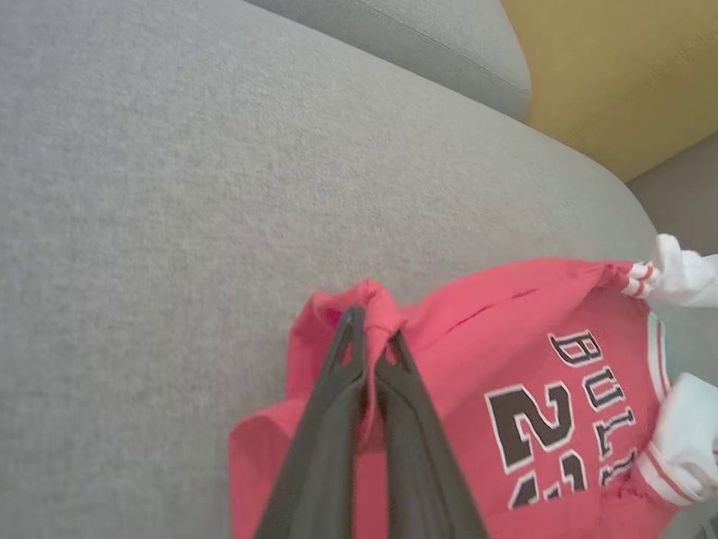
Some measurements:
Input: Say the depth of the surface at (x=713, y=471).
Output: Approximately 9.1 in.
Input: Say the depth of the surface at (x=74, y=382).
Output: Approximately 4.8 in.
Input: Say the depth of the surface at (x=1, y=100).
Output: Approximately 5.9 in.
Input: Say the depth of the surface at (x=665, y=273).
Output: Approximately 10.2 in.
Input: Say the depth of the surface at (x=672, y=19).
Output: Approximately 20.8 in.
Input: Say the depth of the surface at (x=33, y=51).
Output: Approximately 6.6 in.
